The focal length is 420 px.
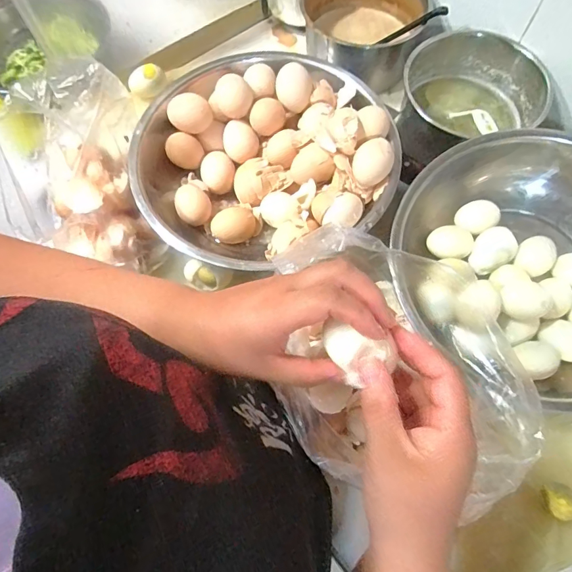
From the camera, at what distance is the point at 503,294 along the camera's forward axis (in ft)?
1.49

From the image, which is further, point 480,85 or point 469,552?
point 480,85

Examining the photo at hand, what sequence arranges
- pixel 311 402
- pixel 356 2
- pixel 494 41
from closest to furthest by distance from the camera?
pixel 311 402
pixel 494 41
pixel 356 2

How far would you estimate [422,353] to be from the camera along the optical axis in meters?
0.27

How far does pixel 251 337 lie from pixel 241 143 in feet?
1.08

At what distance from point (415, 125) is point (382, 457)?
1.534ft

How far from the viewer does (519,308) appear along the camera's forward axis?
0.44 metres

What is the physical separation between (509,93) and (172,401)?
0.62 m

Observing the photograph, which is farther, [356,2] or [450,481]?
[356,2]

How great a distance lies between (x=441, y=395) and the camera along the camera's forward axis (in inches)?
9.92

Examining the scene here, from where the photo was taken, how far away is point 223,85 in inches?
20.11

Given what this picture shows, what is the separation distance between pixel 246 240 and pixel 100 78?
0.22 metres

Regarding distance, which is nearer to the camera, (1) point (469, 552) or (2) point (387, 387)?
(2) point (387, 387)

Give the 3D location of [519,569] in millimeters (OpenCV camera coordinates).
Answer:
(205, 249, 372)

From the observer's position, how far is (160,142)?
524mm

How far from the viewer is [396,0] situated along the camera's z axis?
2.126 feet

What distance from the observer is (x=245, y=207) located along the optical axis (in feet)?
1.65

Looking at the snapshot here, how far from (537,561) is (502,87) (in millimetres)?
567

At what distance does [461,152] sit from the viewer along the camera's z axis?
488mm

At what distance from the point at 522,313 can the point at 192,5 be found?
802 mm

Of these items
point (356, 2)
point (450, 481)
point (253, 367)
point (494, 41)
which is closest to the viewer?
point (450, 481)

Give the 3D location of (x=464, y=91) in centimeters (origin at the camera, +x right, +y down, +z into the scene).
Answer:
(25.4, -27.7, 60.3)

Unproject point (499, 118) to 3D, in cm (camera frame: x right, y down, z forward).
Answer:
(29.6, -23.3, 58.8)
